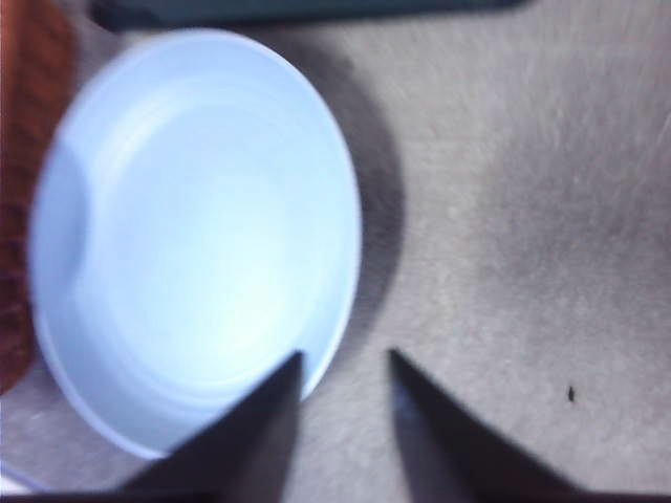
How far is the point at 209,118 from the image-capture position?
0.813ft

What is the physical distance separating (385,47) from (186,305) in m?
0.160

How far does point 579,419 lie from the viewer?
0.170 metres

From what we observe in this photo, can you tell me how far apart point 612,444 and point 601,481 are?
1.4cm

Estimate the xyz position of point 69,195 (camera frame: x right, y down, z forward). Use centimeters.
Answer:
(-15.2, -3.0, 26.4)

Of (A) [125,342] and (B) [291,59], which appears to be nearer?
(B) [291,59]

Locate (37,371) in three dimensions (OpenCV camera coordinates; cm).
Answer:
(-19.0, 7.5, 29.4)

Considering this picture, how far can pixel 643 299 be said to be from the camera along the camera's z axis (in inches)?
6.44

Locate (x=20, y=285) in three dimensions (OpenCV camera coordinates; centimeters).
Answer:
(-18.4, 2.0, 27.0)

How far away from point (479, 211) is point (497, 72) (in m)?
0.055

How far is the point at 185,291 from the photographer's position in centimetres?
24.8

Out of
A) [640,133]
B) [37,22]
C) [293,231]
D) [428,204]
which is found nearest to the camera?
[640,133]

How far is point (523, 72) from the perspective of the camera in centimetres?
18.4

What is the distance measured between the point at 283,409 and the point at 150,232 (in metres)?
0.199

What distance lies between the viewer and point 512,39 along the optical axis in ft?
0.612

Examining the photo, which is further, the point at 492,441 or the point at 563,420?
the point at 563,420

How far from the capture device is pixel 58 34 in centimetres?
27.8

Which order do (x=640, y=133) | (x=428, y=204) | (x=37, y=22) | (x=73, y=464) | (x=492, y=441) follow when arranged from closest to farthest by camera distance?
(x=492, y=441)
(x=640, y=133)
(x=428, y=204)
(x=37, y=22)
(x=73, y=464)

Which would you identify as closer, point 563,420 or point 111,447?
point 563,420

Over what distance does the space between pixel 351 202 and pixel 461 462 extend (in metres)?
0.141

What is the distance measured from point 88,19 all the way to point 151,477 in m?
0.313

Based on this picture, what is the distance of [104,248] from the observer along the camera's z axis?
272 mm

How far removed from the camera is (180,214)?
0.828 feet
